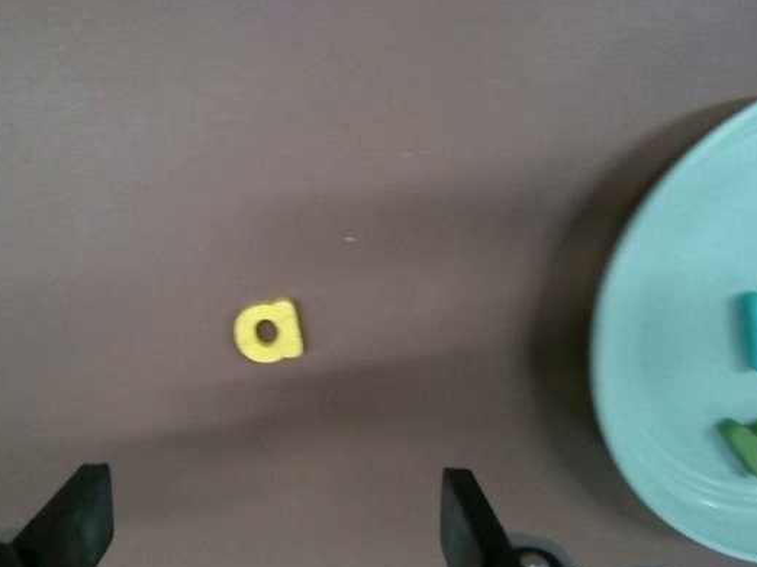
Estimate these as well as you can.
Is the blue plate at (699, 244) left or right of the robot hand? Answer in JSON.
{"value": "right"}
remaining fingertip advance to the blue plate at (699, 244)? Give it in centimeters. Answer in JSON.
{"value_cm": 6.4}
